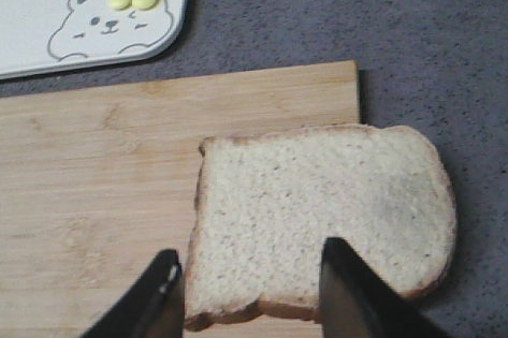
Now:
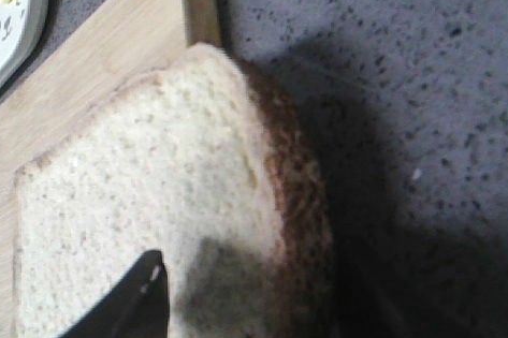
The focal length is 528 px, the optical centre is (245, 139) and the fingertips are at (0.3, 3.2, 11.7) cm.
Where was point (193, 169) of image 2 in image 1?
[396, 179]
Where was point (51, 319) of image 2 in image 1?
[246, 231]
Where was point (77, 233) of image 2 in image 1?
[282, 189]
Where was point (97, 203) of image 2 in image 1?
[306, 177]
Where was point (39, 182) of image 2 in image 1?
[233, 152]
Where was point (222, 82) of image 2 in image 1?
[420, 147]
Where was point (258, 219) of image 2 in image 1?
[439, 209]
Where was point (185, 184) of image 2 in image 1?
[388, 184]
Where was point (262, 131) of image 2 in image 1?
[446, 174]
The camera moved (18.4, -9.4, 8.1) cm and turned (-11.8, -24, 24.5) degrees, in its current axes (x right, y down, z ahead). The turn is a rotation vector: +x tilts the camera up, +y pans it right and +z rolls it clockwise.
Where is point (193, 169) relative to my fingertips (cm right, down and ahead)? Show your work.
In image 1: (396, 179)
Lens distortion: small
Without the rotation = (396, 179) rotated by (11.8, 24, -24.5) degrees = (665, -74)
Parallax in x = 665 - 193 = 472 px
Pixels from centre = 665 - 245 = 420 px
Depth = (focal length × move right - pixels from centre × move ahead) / parallax = (528 × 18.4 - 420 × 8.1) / 472 = (9715.2 - 3402) / 472 = 6313.2 / 472 = 13.4 cm
Right of the camera = (x - centre x) × depth / focal length = (193 - 245) × 13.4 / 528 = -1.3 cm
Down from the camera = (y - centre y) × depth / focal length = (169 - 139) × 13.4 / 528 = 0.8 cm
From the fingertips = (right, down, depth) - fingertips = (-1.3, 0.8, 13.4) - (0.3, 3.2, 11.7) = (-1.6, -2.4, 1.7) cm
Would the fingertips close on that exact spot? no
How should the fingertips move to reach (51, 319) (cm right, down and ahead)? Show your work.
In image 1: (246, 231)
Lens distortion: small
Without the rotation = (246, 231) rotated by (11.8, 24, -24.5) degrees = (492, 67)
Parallax in x = 492 - 51 = 441 px
Pixels from centre = 492 - 245 = 247 px
Depth = (focal length × move right - pixels from centre × move ahead) / parallax = (528 × 18.4 - 247 × 8.1) / 441 = (9715.2 - 2000.7) / 441 = 7714.5 / 441 = 17.5 cm
Right of the camera = (x - centre x) × depth / focal length = (51 - 245) × 17.5 / 528 = -6.4 cm
Down from the camera = (y - centre y) × depth / focal length = (319 - 139) × 17.5 / 528 = 6.0 cm
From the fingertips = (right, down, depth) - fingertips = (-6.4, 6.0, 17.5) - (0.3, 3.2, 11.7) = (-6.7, 2.8, 5.8) cm
Would the fingertips close on that exact spot? no
